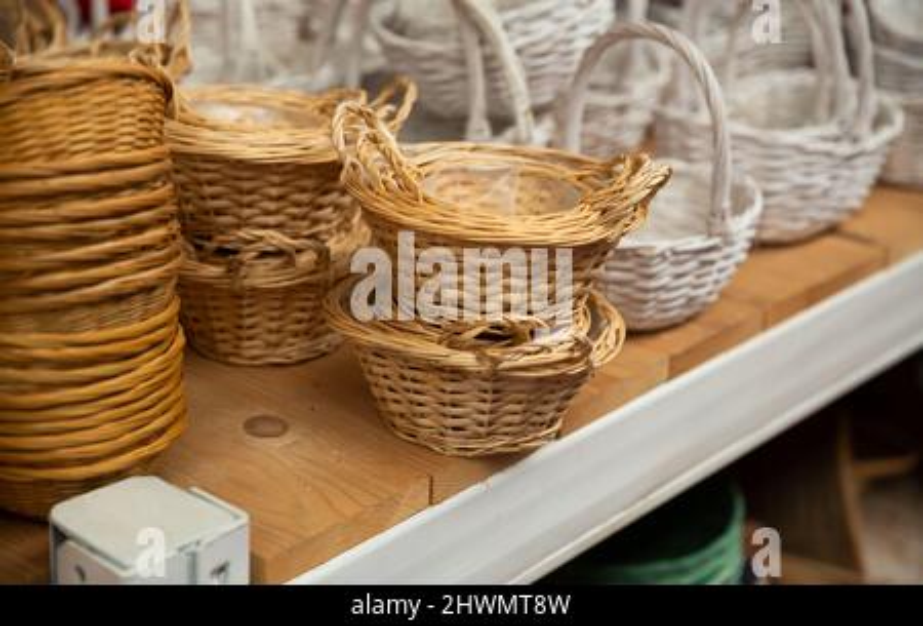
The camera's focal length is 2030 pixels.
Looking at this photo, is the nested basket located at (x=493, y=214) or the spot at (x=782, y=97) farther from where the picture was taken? I'd go with the spot at (x=782, y=97).
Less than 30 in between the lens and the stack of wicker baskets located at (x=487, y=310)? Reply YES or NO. NO
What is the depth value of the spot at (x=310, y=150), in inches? The camera is 56.9 in from the spot at (x=310, y=150).
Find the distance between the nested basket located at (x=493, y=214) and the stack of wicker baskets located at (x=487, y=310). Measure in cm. Just about 6.6 cm.
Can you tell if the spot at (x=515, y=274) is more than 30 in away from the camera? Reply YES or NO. YES
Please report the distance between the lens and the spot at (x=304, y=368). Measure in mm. I'd say 1551 mm.
